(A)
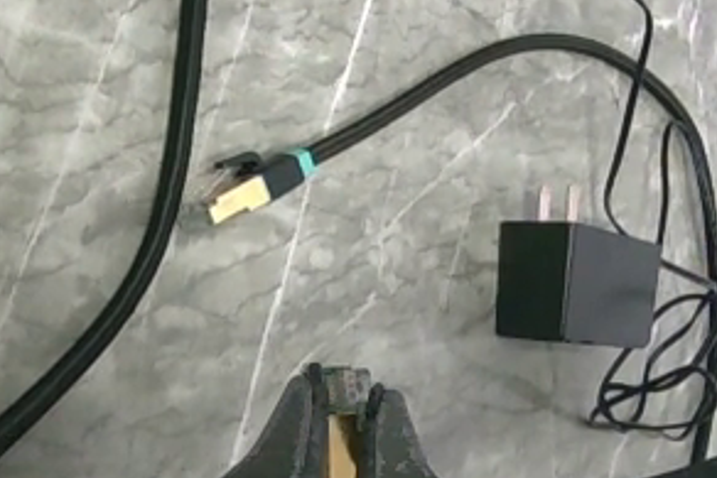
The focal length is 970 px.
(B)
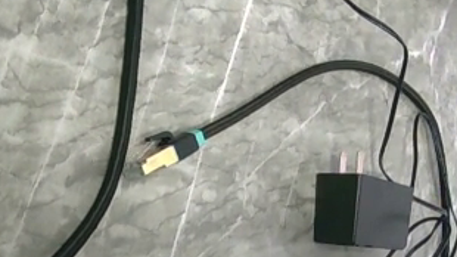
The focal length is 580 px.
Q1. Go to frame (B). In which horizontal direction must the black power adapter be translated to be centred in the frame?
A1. left

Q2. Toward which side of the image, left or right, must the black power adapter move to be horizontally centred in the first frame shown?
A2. left

